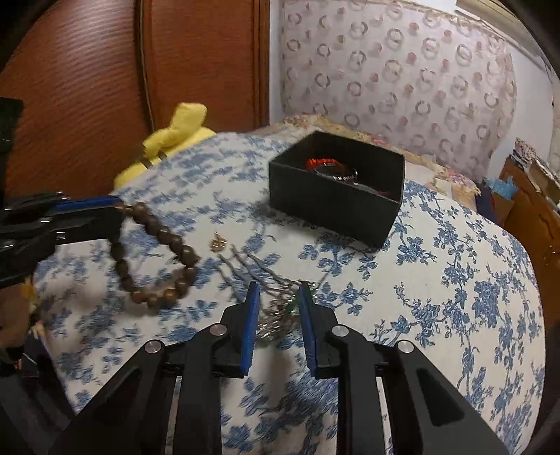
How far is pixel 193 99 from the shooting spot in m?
0.784

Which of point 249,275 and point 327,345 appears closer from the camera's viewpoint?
point 327,345

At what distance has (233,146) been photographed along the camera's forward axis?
1.215 feet

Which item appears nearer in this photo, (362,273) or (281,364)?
(281,364)

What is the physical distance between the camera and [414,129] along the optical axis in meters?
1.488

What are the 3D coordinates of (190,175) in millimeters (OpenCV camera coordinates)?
(-134, -92, 299)

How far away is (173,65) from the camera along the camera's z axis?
59.8 cm

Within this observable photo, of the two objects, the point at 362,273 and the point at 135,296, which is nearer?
the point at 135,296

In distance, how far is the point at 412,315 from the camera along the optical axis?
0.477 ft

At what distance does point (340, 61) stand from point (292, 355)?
2.180 meters

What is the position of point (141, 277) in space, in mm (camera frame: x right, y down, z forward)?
(-129, 39, 171)

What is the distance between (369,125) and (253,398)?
2156mm

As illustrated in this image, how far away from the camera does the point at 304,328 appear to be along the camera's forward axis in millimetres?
88

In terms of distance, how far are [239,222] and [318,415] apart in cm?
18.9

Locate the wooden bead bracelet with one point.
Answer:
(153,256)

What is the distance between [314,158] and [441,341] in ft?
0.897

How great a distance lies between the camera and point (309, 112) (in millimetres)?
1941

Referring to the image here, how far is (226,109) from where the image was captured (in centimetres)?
99.0
